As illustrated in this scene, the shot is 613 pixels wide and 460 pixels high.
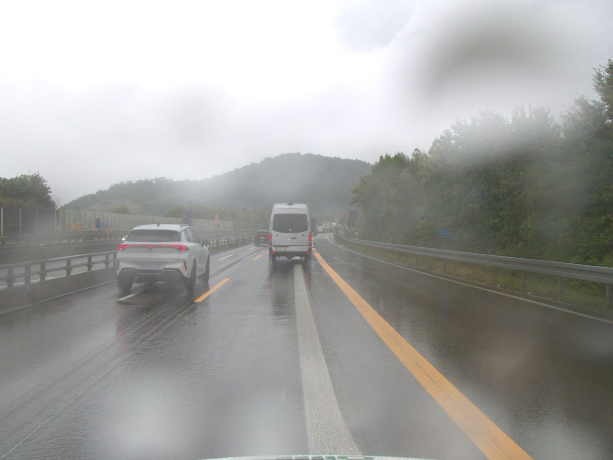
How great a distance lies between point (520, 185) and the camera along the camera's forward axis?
85.8 ft

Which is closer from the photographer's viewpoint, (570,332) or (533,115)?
(570,332)

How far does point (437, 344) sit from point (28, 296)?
1599cm

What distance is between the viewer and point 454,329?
77.1 ft

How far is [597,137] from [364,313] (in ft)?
43.9

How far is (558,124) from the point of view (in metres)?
25.0

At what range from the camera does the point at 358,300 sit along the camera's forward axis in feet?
43.9

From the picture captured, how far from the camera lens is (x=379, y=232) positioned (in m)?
64.1

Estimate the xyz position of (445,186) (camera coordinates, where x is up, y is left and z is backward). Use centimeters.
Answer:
(246, -826, -3692)

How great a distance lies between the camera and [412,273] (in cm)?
2408

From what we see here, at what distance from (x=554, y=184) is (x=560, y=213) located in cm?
151

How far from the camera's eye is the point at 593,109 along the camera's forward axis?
20.2m

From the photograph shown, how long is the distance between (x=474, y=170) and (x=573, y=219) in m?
10.3

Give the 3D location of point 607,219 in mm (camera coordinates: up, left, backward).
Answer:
(330, -9886, -20575)

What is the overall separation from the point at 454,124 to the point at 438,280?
35.1 feet

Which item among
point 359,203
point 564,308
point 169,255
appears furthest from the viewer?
point 359,203

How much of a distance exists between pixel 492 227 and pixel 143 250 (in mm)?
18927

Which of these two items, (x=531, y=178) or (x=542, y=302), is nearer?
(x=542, y=302)

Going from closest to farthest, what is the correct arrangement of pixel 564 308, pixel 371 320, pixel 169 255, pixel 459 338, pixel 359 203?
1. pixel 371 320
2. pixel 564 308
3. pixel 169 255
4. pixel 459 338
5. pixel 359 203

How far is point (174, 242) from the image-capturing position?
14.0m

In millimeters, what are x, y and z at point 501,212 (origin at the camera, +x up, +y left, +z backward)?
(718, -8269, -26401)

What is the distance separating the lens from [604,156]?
63.9 feet

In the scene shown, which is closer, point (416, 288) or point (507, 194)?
point (416, 288)
